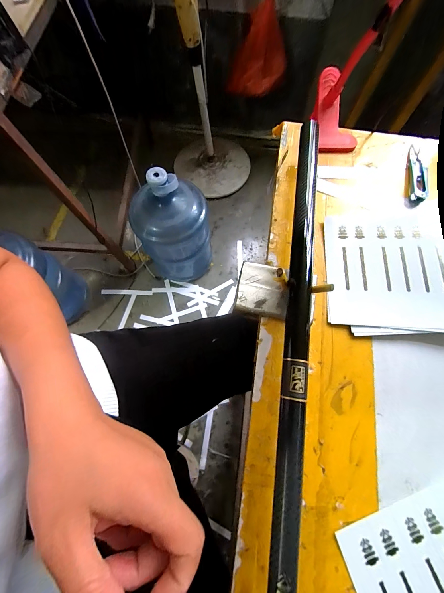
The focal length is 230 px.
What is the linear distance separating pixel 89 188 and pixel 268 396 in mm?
1369

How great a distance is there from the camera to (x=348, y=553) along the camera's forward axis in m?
0.18

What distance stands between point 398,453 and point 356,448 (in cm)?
3.7

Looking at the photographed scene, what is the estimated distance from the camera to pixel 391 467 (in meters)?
0.20

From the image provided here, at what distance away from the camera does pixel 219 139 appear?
1.22 meters

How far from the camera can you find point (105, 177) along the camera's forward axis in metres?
1.20

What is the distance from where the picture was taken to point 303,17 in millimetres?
855

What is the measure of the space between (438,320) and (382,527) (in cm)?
18.7

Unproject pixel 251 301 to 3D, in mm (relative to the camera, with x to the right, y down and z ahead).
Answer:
(31, 5, 243)

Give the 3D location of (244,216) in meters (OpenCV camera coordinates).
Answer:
(0.105, -0.381, 1.110)

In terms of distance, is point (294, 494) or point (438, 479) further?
point (438, 479)

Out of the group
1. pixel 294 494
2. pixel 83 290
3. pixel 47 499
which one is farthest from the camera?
pixel 83 290

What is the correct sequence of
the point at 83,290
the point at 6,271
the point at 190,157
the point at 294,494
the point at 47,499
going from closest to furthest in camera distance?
the point at 47,499 < the point at 294,494 < the point at 6,271 < the point at 83,290 < the point at 190,157

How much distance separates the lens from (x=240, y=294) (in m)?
0.24

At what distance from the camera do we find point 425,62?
839 millimetres

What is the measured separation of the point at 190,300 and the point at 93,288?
0.43 metres

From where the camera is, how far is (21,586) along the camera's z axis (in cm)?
22.0

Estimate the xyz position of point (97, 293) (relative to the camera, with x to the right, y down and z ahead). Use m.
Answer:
(-0.541, -0.015, 1.009)

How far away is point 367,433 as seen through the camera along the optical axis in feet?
0.69

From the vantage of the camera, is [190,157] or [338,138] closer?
[338,138]

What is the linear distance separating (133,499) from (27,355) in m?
0.14

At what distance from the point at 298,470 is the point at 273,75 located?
4.192 ft

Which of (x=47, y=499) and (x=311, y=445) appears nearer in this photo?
(x=47, y=499)
